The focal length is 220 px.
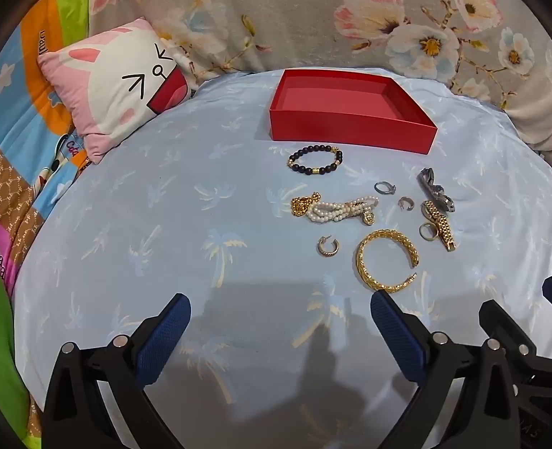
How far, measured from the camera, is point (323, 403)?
0.359 feet

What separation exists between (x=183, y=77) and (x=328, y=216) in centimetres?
60.0

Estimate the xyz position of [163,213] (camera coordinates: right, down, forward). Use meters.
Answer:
(-0.127, -0.013, 0.227)

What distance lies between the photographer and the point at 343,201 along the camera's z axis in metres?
0.218

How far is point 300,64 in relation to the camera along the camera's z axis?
49.1cm

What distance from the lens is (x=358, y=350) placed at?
0.131 meters

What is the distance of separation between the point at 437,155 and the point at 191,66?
0.661 metres

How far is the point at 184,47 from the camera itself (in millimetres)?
459

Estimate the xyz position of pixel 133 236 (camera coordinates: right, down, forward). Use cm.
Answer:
(-15.9, 1.2, 21.0)

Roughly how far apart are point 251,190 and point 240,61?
1.638 ft

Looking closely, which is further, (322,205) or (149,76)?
(149,76)

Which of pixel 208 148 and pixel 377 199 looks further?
pixel 208 148

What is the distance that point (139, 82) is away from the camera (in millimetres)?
359

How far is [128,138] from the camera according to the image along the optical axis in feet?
1.287

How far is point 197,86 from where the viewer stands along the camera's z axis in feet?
1.818

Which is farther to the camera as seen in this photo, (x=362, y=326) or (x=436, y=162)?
(x=436, y=162)

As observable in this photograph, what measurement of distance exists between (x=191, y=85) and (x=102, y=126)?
1.067 ft

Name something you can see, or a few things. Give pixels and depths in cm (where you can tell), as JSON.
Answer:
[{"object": "black bead bracelet", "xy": [315, 160]}, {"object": "gold watch band", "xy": [441, 225]}, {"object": "patterned quilt", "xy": [20, 146]}, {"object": "floral blanket", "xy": [351, 30]}, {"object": "empty red box", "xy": [351, 128], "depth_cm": 26.6}, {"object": "gold cuff", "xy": [387, 260], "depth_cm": 17.3}]
